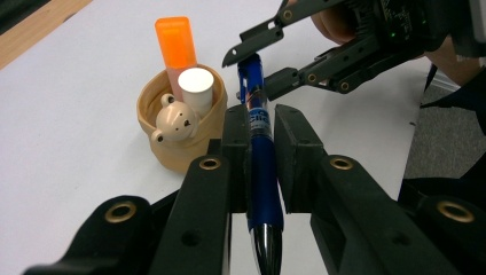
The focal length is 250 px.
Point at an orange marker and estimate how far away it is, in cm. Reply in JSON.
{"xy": [172, 26], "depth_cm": 18.6}
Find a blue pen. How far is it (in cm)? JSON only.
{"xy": [265, 215], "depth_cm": 8.2}
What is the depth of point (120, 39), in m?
0.35
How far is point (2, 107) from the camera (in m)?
0.30
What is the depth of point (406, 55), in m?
0.15
